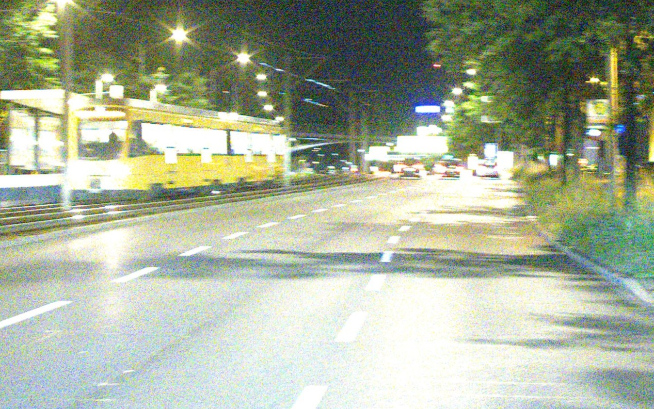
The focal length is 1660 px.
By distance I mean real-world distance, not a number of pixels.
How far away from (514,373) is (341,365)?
135 cm

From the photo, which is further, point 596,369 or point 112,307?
point 112,307

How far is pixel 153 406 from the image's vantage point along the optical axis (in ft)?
34.6

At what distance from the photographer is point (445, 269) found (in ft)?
83.2

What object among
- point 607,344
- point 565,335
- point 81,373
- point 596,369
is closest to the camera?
point 81,373

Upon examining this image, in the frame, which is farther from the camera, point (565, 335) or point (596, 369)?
point (565, 335)

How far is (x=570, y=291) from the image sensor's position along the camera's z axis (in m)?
21.3

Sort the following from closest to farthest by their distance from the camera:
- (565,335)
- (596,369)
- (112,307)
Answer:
(596,369) < (565,335) < (112,307)

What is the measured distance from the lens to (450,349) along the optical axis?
47.1ft

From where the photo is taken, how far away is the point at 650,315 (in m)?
18.3

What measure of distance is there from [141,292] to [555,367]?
24.6 feet

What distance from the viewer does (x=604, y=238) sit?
29.0m

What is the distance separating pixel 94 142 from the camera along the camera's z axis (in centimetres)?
5958

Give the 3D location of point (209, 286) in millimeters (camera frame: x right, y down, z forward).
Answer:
(-1462, 1021, 20667)

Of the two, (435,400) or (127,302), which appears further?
(127,302)

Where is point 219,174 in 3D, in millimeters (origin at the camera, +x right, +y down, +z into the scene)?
(-4617, -1282, 71539)

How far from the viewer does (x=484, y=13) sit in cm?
5245

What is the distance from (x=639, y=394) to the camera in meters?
11.8

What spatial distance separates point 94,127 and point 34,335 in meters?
45.7

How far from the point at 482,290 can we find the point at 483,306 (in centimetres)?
221

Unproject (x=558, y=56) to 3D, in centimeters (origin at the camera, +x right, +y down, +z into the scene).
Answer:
(795, -507, 5725)

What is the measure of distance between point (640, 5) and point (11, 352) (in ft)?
66.1

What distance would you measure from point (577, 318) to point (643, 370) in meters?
4.46
